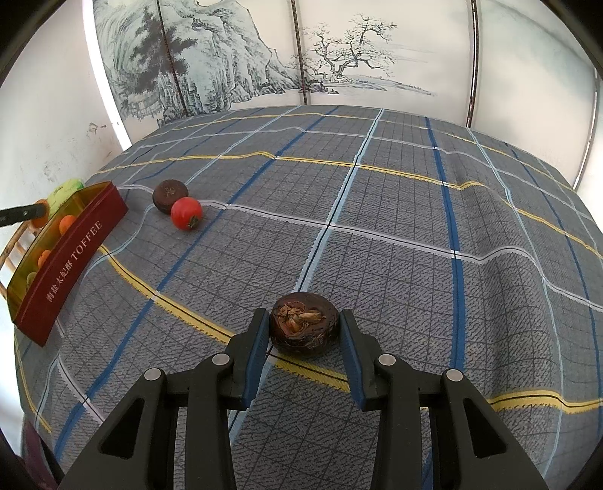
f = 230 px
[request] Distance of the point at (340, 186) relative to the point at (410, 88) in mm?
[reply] 515 millimetres
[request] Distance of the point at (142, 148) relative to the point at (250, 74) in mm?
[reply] 410 millimetres
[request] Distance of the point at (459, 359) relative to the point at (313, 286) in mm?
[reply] 104 millimetres
